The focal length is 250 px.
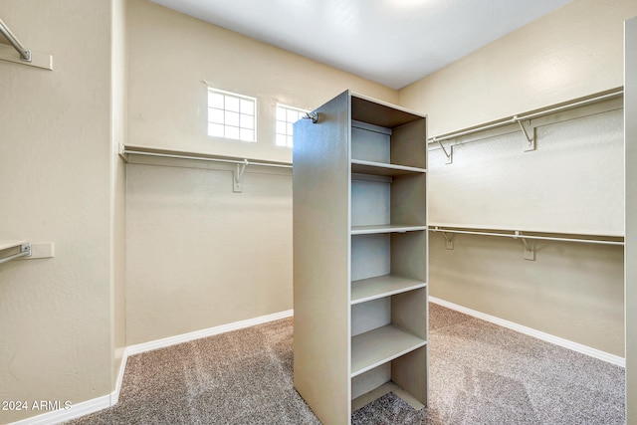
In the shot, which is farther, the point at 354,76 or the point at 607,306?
the point at 354,76

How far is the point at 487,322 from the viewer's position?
2875 mm

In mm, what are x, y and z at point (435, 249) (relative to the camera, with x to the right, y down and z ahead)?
(1606, 506, 3498)

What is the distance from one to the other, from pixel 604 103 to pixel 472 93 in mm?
1236

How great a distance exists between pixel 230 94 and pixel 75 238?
194cm

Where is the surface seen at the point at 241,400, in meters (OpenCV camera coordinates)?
(-0.52, 1.27, 1.72)

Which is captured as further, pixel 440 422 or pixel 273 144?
pixel 273 144

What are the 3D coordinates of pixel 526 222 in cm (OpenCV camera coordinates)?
(213, 10, 262)

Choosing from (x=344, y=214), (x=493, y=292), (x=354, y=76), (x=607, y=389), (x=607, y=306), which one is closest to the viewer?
(x=344, y=214)

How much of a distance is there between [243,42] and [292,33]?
545 millimetres

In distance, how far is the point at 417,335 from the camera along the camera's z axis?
1718mm

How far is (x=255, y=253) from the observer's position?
287 cm

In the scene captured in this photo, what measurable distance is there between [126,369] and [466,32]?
4.50 m

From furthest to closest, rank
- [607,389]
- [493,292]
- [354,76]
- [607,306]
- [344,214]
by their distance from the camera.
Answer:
[354,76] → [493,292] → [607,306] → [607,389] → [344,214]

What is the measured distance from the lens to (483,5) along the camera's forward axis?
2.35 meters

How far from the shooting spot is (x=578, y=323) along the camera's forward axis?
2.30 metres

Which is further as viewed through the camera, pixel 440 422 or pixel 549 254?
pixel 549 254

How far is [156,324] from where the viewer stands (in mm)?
2377

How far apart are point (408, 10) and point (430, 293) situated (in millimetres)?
3369

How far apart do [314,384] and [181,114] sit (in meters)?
2.57

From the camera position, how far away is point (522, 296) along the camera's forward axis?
2.66 m

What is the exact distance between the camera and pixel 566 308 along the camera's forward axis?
236 centimetres

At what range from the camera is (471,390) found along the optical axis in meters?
1.80
